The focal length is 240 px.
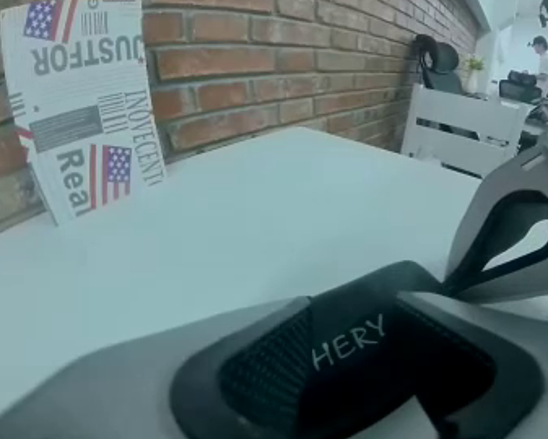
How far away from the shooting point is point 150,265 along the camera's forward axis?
0.239 metres

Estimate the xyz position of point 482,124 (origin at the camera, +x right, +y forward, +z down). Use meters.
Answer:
(0.595, 0.508, -0.269)

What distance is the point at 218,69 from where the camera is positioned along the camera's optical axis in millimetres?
395

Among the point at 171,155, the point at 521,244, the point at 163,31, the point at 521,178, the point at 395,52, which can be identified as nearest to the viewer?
the point at 521,178

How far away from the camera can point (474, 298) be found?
4.96 inches

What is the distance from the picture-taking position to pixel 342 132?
69.7cm

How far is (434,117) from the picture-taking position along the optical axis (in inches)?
24.17

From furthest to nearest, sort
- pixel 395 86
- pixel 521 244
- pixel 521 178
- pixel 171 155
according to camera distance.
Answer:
pixel 395 86, pixel 171 155, pixel 521 244, pixel 521 178

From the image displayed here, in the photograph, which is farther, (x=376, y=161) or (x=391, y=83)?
(x=391, y=83)

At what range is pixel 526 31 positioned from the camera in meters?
1.453

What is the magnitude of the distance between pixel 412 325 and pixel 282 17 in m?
0.559

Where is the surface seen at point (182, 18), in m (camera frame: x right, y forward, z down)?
(-0.163, 0.316, -0.302)

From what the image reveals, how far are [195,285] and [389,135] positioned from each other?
0.977 m

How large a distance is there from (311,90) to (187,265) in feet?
1.649

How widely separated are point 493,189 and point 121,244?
13.61 inches

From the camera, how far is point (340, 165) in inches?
15.03

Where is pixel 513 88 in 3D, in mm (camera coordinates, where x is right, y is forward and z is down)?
(2469, 1548, -1355)

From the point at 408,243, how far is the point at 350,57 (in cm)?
60.0

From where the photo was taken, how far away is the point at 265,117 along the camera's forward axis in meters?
0.505

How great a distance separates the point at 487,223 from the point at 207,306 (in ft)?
0.711

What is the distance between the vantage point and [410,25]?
68.2 centimetres

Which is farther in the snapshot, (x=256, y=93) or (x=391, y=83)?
(x=391, y=83)

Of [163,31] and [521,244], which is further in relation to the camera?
[163,31]
